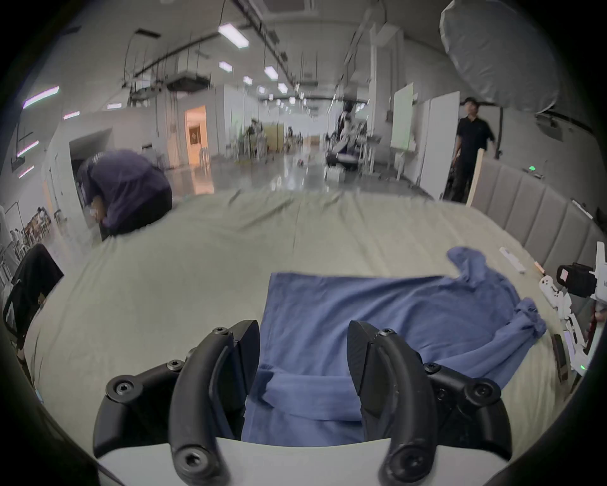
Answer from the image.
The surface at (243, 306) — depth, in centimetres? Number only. 27.6
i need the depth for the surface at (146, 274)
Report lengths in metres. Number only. 0.321
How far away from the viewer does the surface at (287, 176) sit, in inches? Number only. 133.2
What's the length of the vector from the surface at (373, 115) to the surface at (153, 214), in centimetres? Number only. 566.7
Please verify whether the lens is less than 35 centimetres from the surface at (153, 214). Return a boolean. false
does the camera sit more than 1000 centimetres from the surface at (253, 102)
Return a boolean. false
